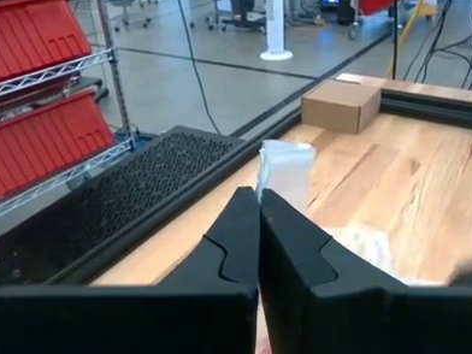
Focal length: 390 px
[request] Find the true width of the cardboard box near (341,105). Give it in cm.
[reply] 13.8 cm
